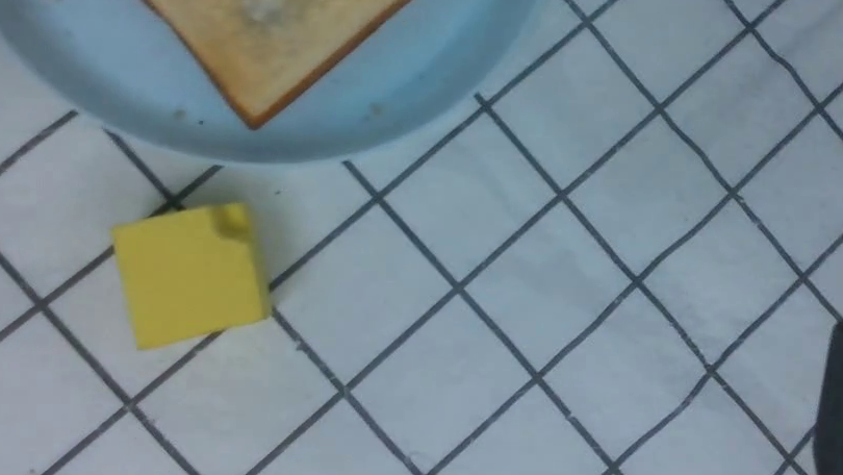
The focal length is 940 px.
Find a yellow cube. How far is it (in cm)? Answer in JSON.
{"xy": [188, 276], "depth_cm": 26.3}
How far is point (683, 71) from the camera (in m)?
0.337
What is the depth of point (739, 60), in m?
0.342
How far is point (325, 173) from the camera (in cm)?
30.6
